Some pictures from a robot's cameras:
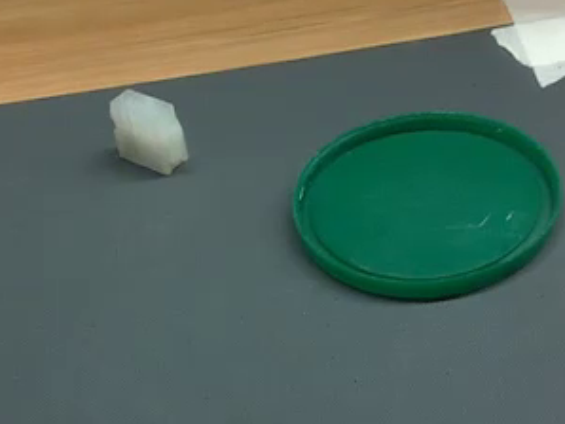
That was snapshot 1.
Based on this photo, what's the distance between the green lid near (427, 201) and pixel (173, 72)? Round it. The straight-line distance between the green lid near (427, 201) and pixel (173, 72) is 14 centimeters.
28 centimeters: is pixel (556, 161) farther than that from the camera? yes
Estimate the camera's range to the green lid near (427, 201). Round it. The estimated depth of the green lid near (427, 201) from the camera is 38 centimeters.
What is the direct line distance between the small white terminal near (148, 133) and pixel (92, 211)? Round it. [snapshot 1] The direct distance between the small white terminal near (148, 133) and pixel (92, 211) works out to 3 centimeters.
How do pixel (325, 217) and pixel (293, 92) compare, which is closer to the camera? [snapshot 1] Of pixel (325, 217) and pixel (293, 92), the camera is closer to pixel (325, 217).
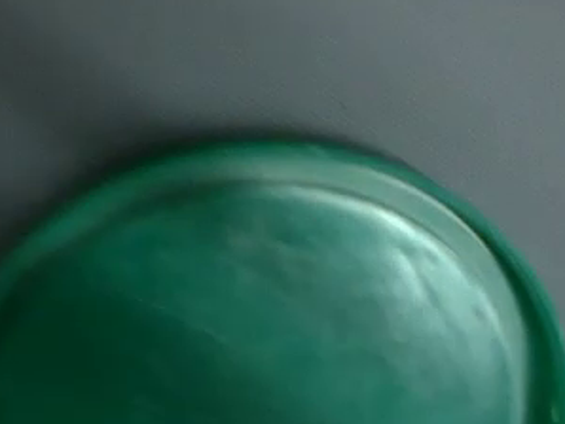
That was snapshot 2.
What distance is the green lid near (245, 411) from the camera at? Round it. In this image, the depth of the green lid near (245, 411) is roughly 16 centimeters.
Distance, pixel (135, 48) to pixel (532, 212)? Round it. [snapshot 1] Pixel (135, 48) and pixel (532, 212) are 20 centimeters apart.
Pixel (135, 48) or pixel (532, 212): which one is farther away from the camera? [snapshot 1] Of pixel (135, 48) and pixel (532, 212), the one with the larger depth is pixel (135, 48).
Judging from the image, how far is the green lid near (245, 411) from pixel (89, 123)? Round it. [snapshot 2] The Euclidean distance from the green lid near (245, 411) to pixel (89, 123) measures 4 centimeters.
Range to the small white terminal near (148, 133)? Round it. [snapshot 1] The distance from the camera to the small white terminal near (148, 133) is 41 centimeters.
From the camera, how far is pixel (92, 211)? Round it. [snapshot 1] The estimated depth of pixel (92, 211) from the camera is 41 centimeters.
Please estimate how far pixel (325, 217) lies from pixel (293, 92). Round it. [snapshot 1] The straight-line distance between pixel (325, 217) and pixel (293, 92) is 8 centimeters.
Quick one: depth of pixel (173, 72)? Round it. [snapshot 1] Pixel (173, 72) appears at a camera distance of 47 centimeters.
